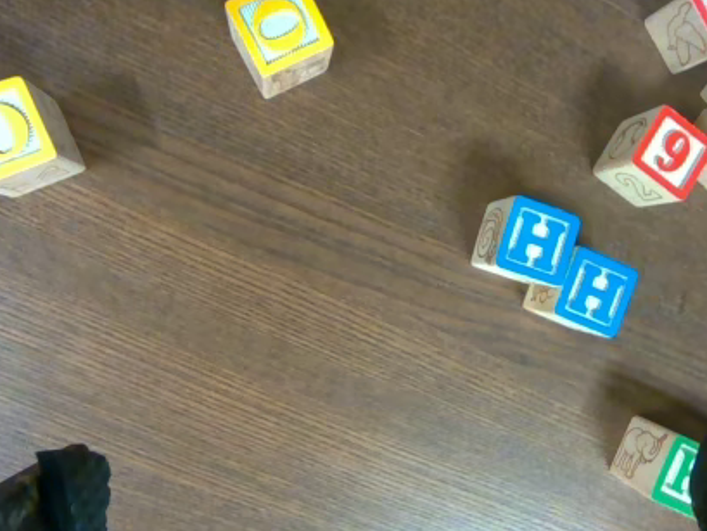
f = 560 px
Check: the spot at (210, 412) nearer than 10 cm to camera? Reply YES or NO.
NO
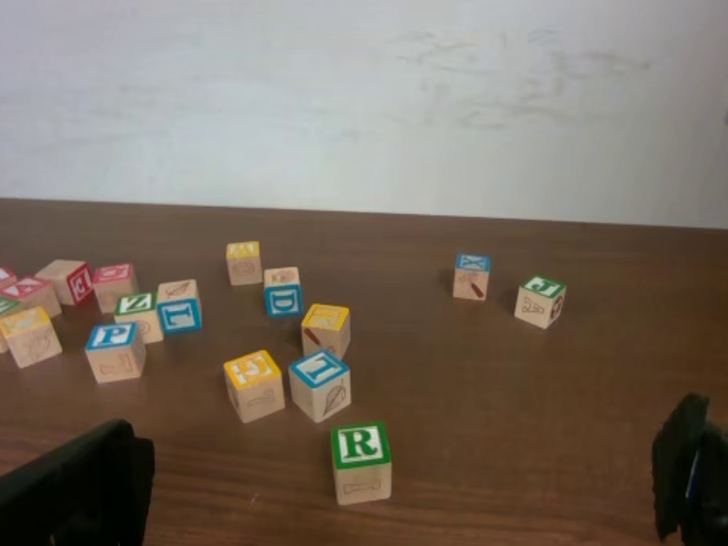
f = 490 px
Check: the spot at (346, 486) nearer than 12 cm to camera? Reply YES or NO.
NO
